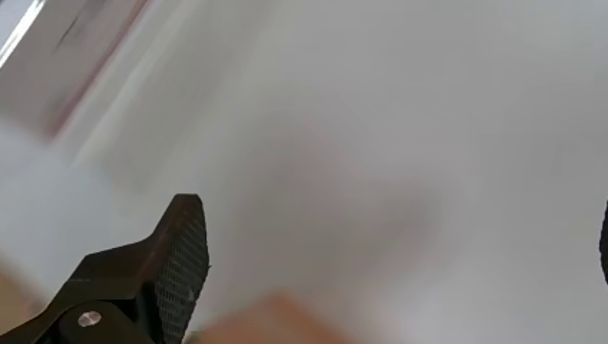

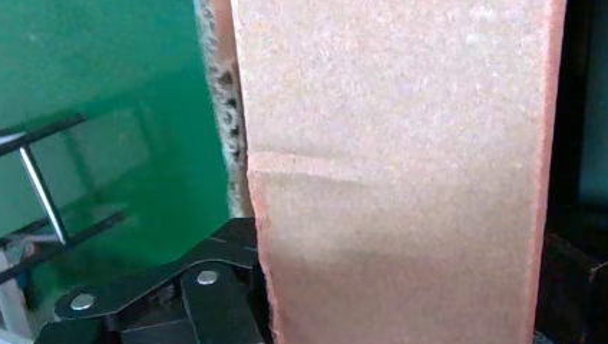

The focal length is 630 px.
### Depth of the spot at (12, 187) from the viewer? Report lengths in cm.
203.0

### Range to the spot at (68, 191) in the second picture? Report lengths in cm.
195.2

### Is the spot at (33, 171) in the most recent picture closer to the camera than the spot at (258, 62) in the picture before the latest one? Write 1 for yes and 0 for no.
0

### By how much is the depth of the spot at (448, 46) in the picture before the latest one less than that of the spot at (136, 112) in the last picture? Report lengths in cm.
114.3

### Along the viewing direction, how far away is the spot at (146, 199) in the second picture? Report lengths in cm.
176.3

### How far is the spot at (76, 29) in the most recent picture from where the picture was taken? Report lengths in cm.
157.9

